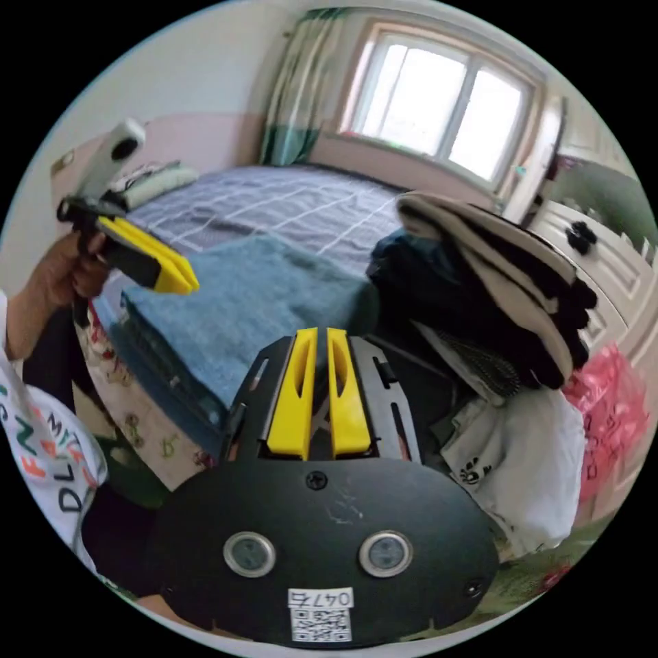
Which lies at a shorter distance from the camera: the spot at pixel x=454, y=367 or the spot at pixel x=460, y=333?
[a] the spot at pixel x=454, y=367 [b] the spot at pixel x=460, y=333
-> [b] the spot at pixel x=460, y=333
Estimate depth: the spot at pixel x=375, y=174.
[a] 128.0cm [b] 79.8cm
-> [a] 128.0cm
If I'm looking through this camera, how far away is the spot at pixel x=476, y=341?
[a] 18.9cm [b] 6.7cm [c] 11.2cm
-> [a] 18.9cm
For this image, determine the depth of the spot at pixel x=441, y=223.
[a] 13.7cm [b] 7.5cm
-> [a] 13.7cm
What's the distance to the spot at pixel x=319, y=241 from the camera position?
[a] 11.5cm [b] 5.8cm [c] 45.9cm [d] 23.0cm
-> [c] 45.9cm
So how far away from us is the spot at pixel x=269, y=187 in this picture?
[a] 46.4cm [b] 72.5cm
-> [b] 72.5cm
